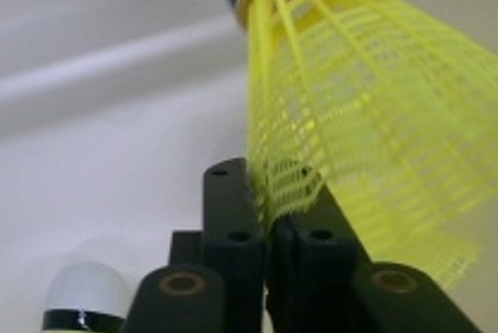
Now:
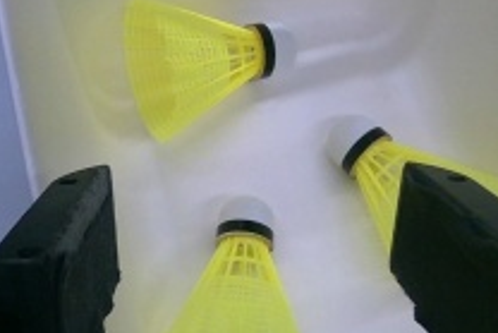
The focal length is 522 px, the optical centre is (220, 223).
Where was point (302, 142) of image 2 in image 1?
[177, 166]
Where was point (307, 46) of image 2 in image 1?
[181, 20]
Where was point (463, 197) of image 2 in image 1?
on the gripper
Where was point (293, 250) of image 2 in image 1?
hidden
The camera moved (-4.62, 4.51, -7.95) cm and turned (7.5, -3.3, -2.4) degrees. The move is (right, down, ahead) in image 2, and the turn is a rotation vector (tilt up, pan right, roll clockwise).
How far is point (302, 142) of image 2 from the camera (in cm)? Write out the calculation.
In image 1: (177, 166)
Lens distortion: small
Without the rotation = (177, 166) rotated by (-7.5, 3.3, 2.4) degrees = (208, 234)
Shift in x = 208 - 302 = -94 px
Pixels from centre = 208 - 220 = -12 px
Depth = (focal length * move right - pixels from centre * move ahead) / shift = (522 * (-4.62) - (-12) * (-7.95)) / (-94) = (-2411.64 - 95.4) / (-94) = -2507.04 / (-94) = 26.7 cm
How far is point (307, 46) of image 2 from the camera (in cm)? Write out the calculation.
In image 1: (181, 20)
Lens distortion: small
Without the rotation = (181, 20) rotated by (-7.5, 3.3, 2.4) degrees = (219, 95)
Shift in x = 219 - 307 = -88 px
Pixels from centre = 219 - 220 = -1 px
Depth = (focal length * move right - pixels from centre * move ahead) / shift = (522 * (-4.62) - (-1) * (-7.95)) / (-88) = (-2411.64 - 7.95) / (-88) = -2419.59 / (-88) = 27.5 cm
